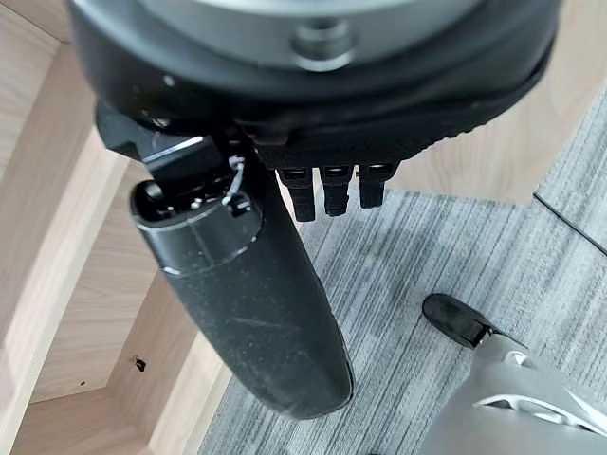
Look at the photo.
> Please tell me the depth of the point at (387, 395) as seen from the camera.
57.1 centimeters
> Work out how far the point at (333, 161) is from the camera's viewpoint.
7.0 centimeters
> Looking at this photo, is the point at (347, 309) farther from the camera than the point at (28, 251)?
yes
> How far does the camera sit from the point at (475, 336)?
49.3 centimeters
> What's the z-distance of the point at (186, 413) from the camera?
66.5 centimeters
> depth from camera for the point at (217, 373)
65.1 centimeters
